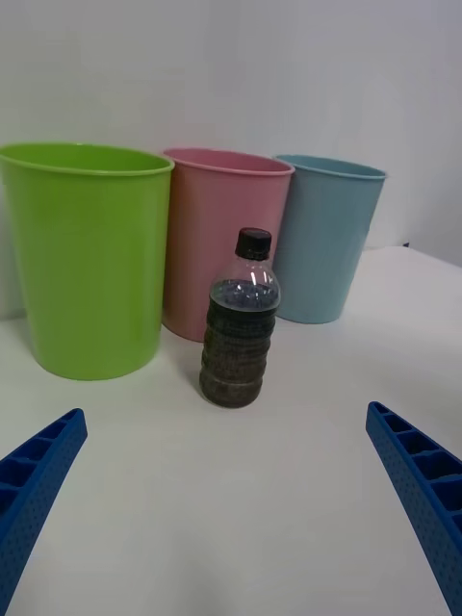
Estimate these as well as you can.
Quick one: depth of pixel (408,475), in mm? 108 mm or so.
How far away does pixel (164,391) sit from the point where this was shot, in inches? Roughly 16.3 in from the viewpoint.
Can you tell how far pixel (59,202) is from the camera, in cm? I'd estimate 31.1 cm.
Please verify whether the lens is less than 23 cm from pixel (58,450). yes
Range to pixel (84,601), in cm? Its depth is about 23.0 cm.
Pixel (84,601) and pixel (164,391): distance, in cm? It comes to 20.6 cm.
